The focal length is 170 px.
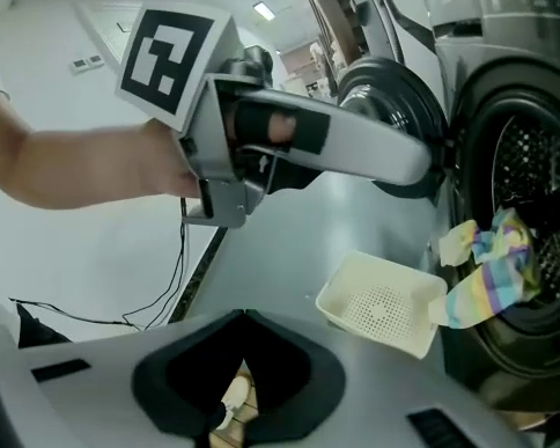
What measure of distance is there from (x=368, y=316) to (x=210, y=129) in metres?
0.732

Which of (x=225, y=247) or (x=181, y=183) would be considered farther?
(x=225, y=247)

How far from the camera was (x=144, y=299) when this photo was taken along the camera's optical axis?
0.685 m

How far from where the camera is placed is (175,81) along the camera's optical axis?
74 mm

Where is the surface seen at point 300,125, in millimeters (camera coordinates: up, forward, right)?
(63, 106, 15)

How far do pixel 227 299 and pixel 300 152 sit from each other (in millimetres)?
950

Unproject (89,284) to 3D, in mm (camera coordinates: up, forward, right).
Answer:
(-268, 461, -807)

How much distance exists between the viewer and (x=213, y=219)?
0.143m

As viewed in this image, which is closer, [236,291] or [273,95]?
[273,95]

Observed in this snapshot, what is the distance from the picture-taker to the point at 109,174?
0.366 ft

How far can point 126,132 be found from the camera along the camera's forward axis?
4.32 inches

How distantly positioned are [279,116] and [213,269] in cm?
114.5

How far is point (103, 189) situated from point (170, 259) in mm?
920

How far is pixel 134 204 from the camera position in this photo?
71.5cm

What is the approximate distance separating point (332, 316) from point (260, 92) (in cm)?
59.7

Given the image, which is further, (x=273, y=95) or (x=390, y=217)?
(x=390, y=217)

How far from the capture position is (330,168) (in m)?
0.117

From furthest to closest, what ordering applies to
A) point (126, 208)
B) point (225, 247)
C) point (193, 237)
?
1. point (225, 247)
2. point (193, 237)
3. point (126, 208)

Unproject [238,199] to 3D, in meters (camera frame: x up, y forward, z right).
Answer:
(0.019, 0.134, -0.032)

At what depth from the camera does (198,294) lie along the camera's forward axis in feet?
3.184

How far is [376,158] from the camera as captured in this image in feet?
0.363

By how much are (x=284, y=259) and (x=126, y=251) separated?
2.714 ft

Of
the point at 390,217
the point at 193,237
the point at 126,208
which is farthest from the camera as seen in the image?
the point at 193,237
